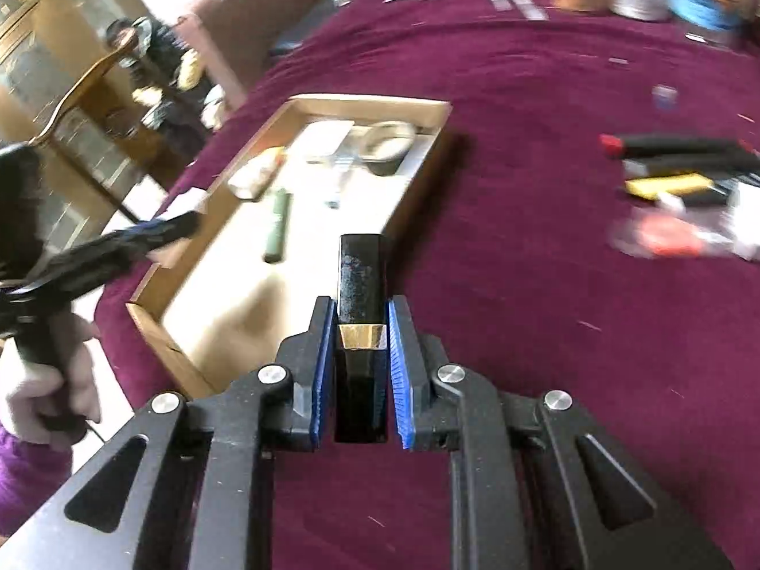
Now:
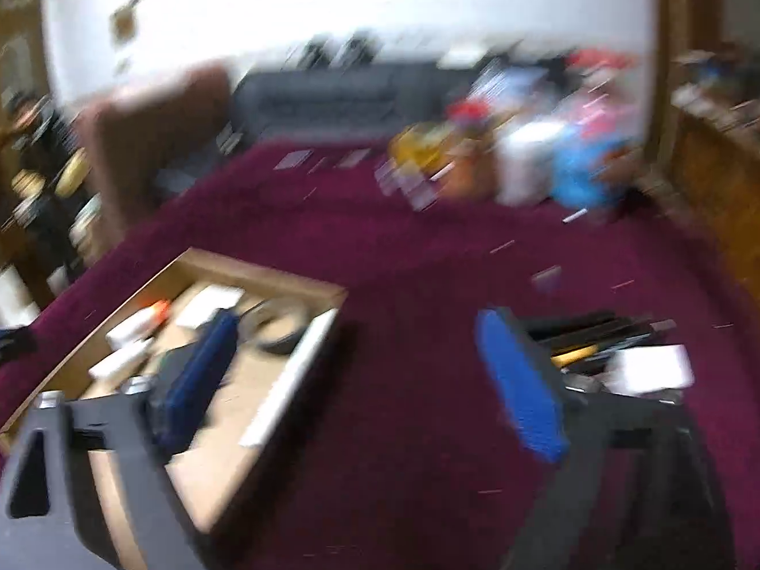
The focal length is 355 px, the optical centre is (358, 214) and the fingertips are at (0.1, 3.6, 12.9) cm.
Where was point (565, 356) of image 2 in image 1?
[680, 181]
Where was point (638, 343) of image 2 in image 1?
out of view
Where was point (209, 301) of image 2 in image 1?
[321, 136]
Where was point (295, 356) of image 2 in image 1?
[403, 170]
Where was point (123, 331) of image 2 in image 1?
[245, 180]
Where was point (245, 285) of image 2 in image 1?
[354, 114]
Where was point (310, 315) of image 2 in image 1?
[417, 132]
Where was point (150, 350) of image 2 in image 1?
[270, 189]
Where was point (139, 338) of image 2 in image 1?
[260, 184]
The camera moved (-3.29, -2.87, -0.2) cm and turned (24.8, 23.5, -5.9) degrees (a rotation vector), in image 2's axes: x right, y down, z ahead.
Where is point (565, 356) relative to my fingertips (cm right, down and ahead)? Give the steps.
In image 1: (680, 181)
Lens distortion: too large to triangulate
Depth by eye ~ 22.9 cm
Right of the camera ~ 16.4 cm
Down from the camera ~ 11.2 cm
From the fingertips = (right, down, depth) - fingertips = (16.4, 11.2, 22.9) - (0.1, 3.6, 12.9) = (16.3, 7.6, 10.0) cm
Would the fingertips close on that exact spot? no
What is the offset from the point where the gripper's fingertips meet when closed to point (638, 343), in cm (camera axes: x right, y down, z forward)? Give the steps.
In image 1: out of view, so can't triangulate
Depth by eye ~ 21.9 cm
Right of the camera ~ 24.2 cm
Down from the camera ~ 11.1 cm
From the fingertips = (right, down, depth) - fingertips = (24.2, 11.1, 21.9) - (0.1, 3.6, 12.9) = (24.1, 7.5, 9.0) cm
Would the fingertips close on that exact spot? no
